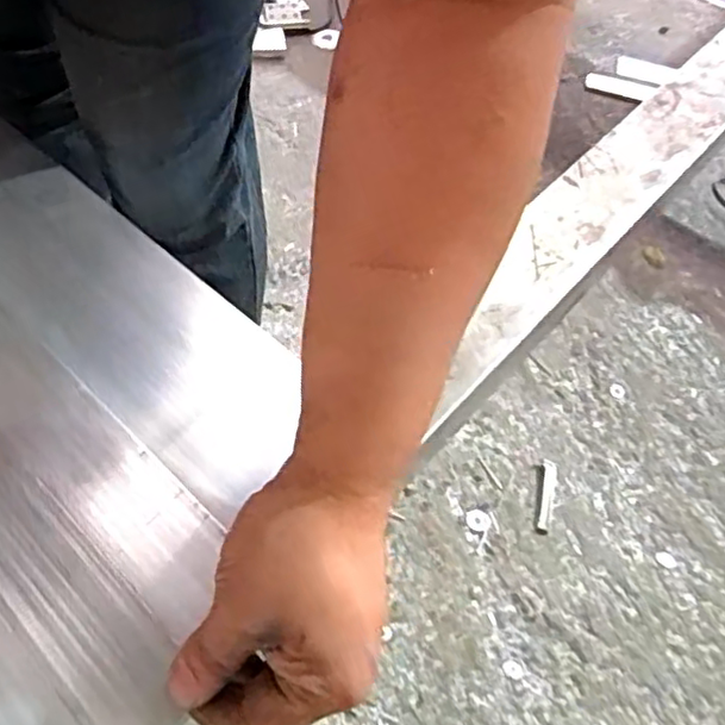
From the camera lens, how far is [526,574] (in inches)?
37.23

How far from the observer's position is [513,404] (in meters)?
1.058

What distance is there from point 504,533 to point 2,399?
71.9 centimetres

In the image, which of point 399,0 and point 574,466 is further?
point 574,466

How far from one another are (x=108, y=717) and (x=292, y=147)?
1.115 meters

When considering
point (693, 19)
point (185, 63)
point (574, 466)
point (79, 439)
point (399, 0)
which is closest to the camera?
point (399, 0)

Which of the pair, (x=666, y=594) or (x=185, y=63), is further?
(x=666, y=594)

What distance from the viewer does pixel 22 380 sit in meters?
0.386

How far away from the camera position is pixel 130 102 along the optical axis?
478 mm

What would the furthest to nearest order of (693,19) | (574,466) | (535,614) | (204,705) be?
1. (693,19)
2. (574,466)
3. (535,614)
4. (204,705)

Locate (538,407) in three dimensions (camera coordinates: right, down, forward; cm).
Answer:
(23.9, 5.3, 106.6)

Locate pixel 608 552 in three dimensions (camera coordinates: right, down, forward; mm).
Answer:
(292, 222, 976)

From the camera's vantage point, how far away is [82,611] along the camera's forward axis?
335 mm

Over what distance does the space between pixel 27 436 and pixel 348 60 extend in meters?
0.261

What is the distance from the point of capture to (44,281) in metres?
0.424

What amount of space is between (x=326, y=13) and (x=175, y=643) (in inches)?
59.17

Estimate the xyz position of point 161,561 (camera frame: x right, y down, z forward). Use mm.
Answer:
(-100, 95, 352)

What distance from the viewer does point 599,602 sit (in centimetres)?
93.9

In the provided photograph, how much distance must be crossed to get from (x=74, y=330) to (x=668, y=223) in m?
1.131

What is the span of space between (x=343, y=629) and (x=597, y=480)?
0.789 meters

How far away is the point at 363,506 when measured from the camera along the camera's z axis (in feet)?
0.995

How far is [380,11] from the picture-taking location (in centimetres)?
26.2

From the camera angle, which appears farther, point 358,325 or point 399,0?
point 358,325
